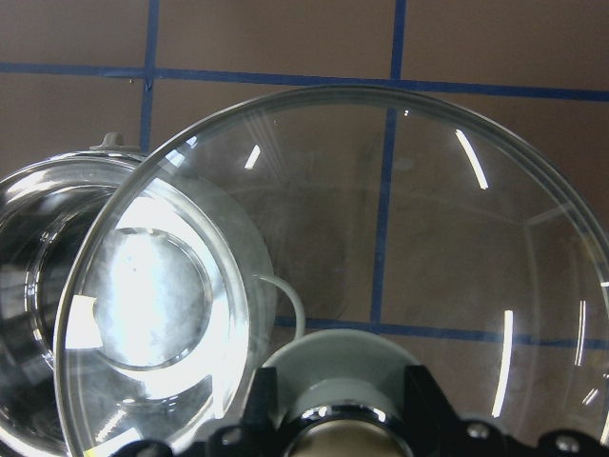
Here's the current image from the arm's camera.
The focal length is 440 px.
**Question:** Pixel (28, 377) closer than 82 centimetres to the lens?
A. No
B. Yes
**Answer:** B.

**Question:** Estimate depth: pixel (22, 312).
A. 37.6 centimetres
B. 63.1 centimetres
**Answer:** A.

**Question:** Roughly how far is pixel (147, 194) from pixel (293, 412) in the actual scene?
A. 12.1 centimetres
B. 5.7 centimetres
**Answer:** A.

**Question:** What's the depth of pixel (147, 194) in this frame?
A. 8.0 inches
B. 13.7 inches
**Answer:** A.

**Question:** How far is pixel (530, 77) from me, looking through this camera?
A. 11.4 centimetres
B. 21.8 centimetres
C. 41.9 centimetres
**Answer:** C.

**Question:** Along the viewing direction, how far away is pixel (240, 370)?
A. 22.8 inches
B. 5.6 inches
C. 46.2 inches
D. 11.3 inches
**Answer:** D.

